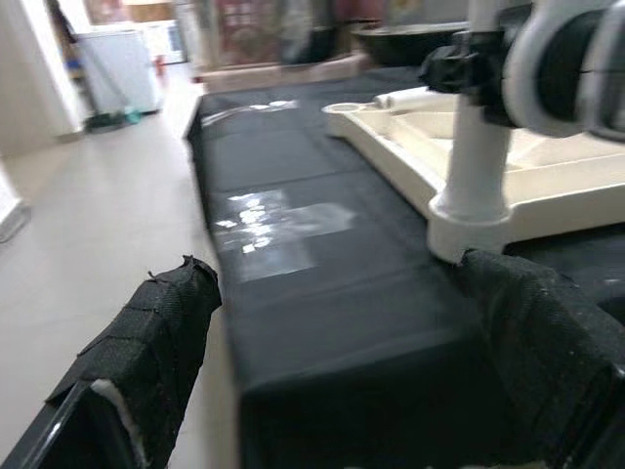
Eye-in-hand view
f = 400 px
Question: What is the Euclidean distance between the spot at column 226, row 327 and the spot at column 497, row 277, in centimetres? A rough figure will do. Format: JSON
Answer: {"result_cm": 21}

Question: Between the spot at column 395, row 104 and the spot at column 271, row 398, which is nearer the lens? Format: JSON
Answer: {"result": "spot at column 271, row 398"}

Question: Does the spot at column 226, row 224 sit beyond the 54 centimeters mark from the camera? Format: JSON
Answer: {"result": false}

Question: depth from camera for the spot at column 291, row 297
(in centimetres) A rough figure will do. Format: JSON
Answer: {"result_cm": 29}

